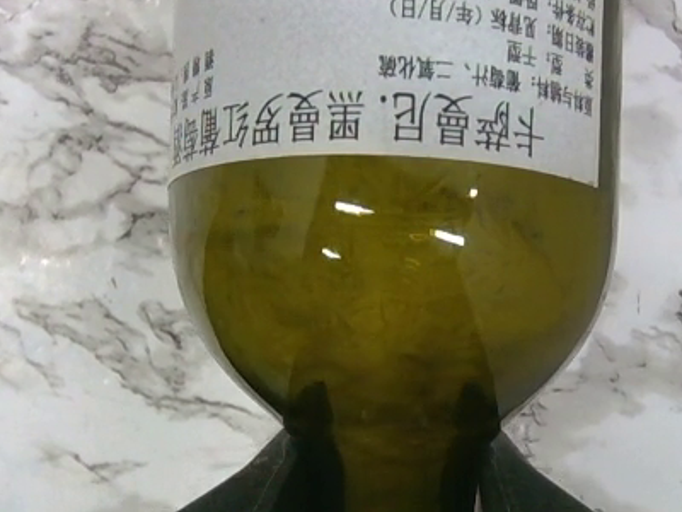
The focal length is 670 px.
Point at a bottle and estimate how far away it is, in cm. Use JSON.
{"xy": [398, 87], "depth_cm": 7.9}
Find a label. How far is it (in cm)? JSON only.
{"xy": [416, 40], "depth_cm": 7.9}
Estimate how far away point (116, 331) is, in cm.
24.0
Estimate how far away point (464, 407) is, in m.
0.099
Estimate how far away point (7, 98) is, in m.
0.212
